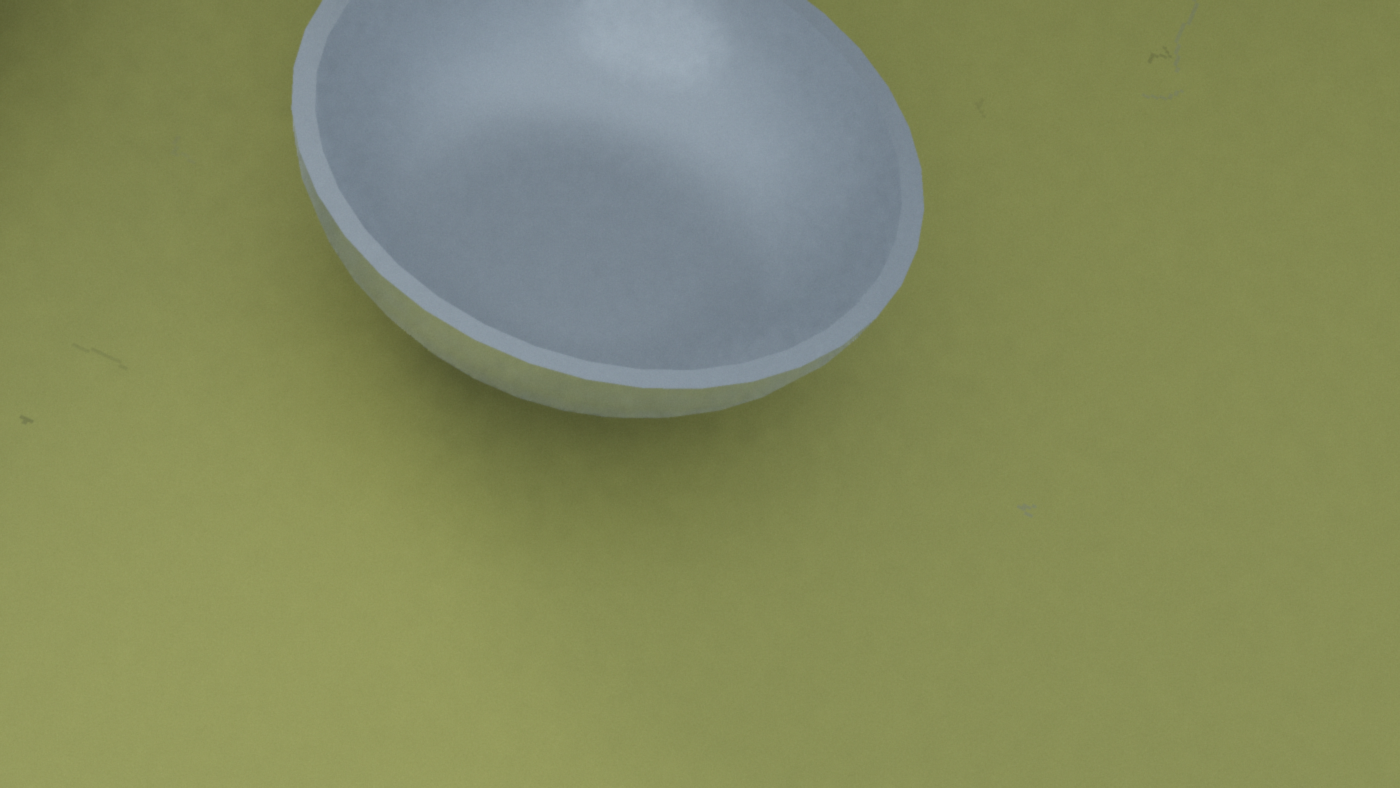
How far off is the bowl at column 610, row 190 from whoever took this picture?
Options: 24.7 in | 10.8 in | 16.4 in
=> 24.7 in
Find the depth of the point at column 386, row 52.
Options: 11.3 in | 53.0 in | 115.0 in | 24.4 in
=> 24.4 in
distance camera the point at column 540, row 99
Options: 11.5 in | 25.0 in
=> 25.0 in
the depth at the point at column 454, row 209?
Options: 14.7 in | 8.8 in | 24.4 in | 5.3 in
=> 24.4 in
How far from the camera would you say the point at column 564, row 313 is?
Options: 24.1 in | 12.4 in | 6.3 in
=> 24.1 in
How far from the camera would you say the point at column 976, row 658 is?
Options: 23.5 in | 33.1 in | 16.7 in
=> 23.5 in
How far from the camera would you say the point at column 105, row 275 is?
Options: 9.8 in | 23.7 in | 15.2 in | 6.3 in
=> 23.7 in
